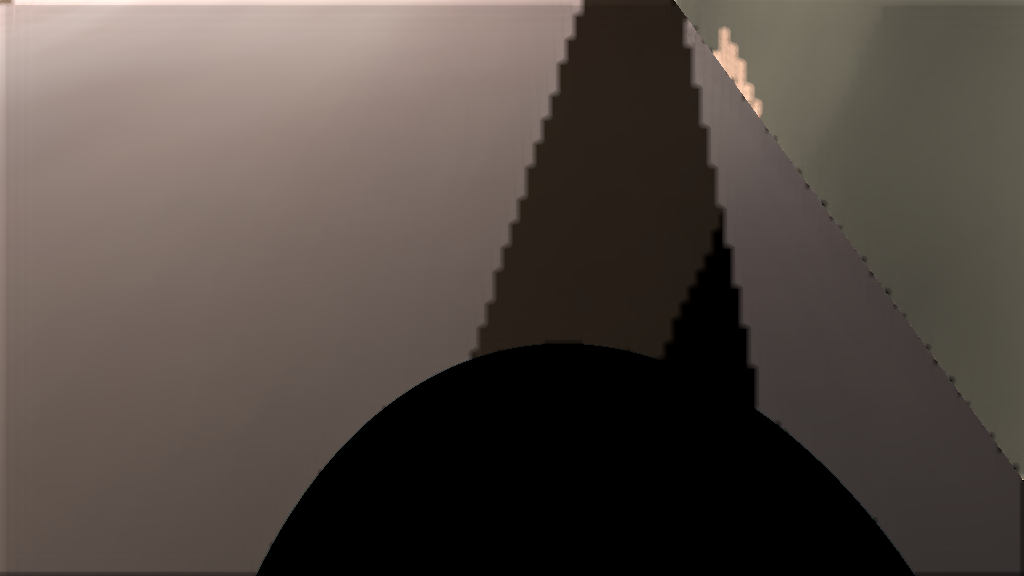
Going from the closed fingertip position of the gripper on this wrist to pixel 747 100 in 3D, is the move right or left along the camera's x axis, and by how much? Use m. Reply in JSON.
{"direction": "right", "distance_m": 0.016}

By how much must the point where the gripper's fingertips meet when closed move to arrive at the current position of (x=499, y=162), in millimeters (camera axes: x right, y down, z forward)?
(-4, 17, -98)

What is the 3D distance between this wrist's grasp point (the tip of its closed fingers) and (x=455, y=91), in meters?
0.089

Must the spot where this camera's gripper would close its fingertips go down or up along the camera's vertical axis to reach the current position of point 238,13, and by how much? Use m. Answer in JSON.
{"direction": "up", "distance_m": 0.021}

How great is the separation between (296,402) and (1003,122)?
30 millimetres

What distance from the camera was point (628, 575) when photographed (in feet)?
0.060

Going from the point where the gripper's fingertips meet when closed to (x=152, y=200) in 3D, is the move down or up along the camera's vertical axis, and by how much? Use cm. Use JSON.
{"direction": "down", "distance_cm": 1.9}

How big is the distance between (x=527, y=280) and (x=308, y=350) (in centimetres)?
1.2

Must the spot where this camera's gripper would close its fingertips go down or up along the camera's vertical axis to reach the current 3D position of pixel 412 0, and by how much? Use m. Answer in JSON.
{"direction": "up", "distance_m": 0.019}

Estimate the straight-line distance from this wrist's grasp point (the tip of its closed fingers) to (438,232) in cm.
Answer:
10.5

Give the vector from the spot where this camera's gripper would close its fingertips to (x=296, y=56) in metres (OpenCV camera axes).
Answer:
(-0.031, -0.003, -0.077)

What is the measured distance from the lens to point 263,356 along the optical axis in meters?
0.021

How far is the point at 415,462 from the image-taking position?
0.022m

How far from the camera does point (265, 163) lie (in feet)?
0.113

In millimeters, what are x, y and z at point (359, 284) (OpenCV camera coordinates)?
(-9, 0, 24)

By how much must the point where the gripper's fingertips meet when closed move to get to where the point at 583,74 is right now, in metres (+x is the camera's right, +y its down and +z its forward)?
(0.004, 0.006, -0.089)

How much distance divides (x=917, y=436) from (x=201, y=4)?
0.374ft

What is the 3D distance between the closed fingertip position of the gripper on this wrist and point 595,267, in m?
0.109
